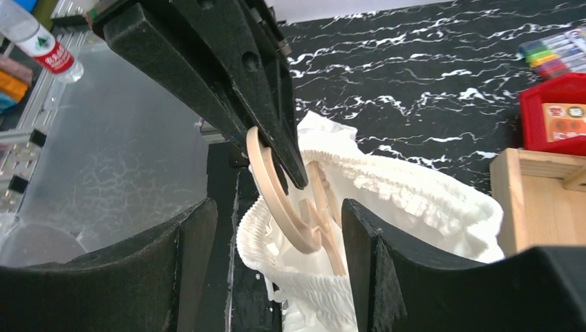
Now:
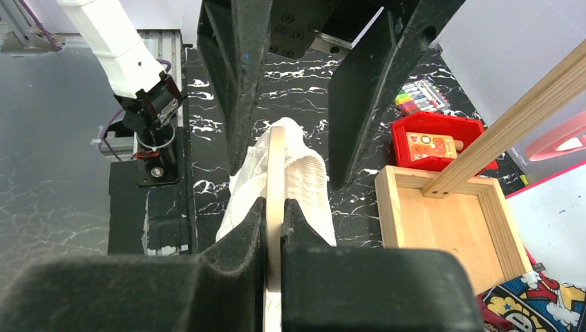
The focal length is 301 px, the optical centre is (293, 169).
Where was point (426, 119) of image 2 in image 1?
[580, 83]
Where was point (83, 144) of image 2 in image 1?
[188, 127]
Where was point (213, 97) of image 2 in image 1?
[302, 75]
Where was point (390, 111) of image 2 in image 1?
[521, 75]
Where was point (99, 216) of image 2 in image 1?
[198, 193]
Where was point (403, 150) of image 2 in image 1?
[537, 128]
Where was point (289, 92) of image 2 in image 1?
[386, 62]
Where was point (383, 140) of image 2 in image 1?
[507, 115]
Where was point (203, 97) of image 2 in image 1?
[293, 75]
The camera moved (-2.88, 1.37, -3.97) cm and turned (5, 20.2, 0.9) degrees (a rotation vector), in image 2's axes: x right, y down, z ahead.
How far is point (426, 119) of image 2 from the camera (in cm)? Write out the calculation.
In image 1: (580, 83)
Lens distortion: small
Without the rotation = (580, 83) rotated by (-5, -20.2, -0.9) degrees = (420, 123)
Parallax in x = 420 - 426 = -6 px, too small to triangulate
Depth by eye ≈ 61.5 cm
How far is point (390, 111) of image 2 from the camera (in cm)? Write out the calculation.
In image 1: (521, 75)
Lens distortion: small
Without the rotation = (521, 75) rotated by (-5, -20.2, -0.9) degrees = (381, 114)
Parallax in x = 381 - 390 = -9 px, too small to triangulate
Depth by eye ≈ 70.4 cm
